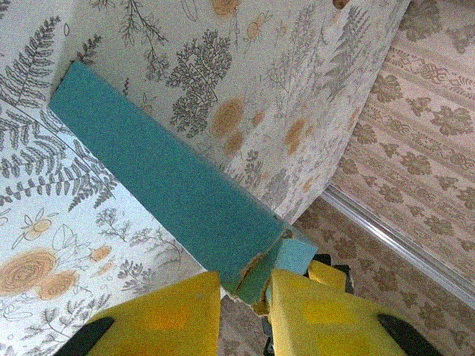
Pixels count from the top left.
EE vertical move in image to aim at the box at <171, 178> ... up
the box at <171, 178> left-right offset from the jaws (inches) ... left: 1.1
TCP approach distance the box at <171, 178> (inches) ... 1.2
